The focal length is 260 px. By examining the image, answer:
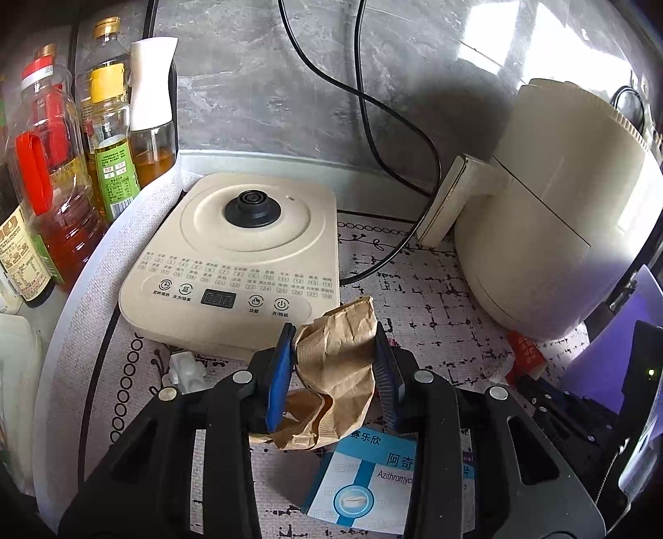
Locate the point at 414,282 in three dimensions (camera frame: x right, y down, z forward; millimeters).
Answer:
(88, 17, 257)

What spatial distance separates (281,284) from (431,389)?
0.445 feet

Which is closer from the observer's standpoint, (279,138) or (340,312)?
(340,312)

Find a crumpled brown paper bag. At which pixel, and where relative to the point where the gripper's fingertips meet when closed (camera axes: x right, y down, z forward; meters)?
(338, 373), offset (0.004, 0.013, -0.024)

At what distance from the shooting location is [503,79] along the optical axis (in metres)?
0.21

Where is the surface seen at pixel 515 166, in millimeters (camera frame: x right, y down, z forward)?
(181, -97, 187)

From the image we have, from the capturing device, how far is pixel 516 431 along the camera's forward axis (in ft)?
0.15

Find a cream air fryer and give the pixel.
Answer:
(560,207)

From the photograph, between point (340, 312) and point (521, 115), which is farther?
point (521, 115)

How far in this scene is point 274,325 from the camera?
6.26 inches

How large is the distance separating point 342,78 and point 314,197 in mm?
148

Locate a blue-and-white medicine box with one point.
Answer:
(365,485)

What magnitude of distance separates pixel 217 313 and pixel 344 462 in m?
0.12

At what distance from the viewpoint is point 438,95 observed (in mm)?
245

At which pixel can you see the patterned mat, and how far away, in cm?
(439, 307), 23.6 cm

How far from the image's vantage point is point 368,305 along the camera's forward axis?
0.12 meters

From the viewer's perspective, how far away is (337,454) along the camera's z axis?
11.2cm

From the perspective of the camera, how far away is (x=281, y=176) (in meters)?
0.30

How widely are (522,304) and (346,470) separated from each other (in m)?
0.21

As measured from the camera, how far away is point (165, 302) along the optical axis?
0.490 feet

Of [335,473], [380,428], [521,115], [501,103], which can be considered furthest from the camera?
[501,103]
